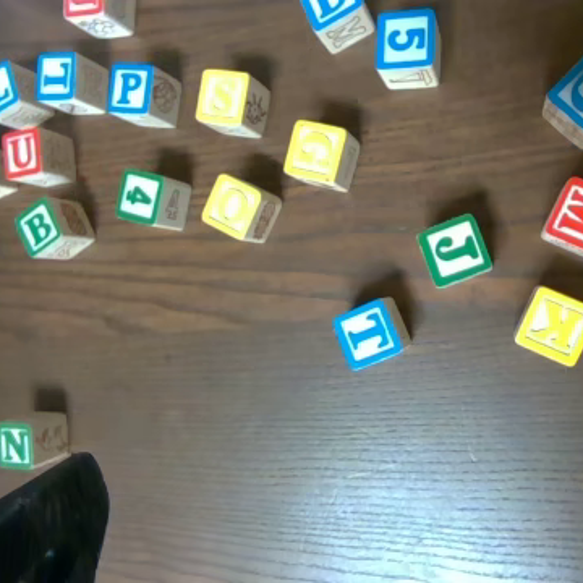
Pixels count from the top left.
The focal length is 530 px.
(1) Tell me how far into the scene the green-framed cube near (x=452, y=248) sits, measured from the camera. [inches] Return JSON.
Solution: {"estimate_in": 10.4}
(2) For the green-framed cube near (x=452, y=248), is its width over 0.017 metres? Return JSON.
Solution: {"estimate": true}
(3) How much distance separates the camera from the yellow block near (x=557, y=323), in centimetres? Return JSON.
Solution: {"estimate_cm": 25.1}
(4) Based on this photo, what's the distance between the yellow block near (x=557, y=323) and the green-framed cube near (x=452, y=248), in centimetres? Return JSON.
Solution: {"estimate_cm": 6.2}
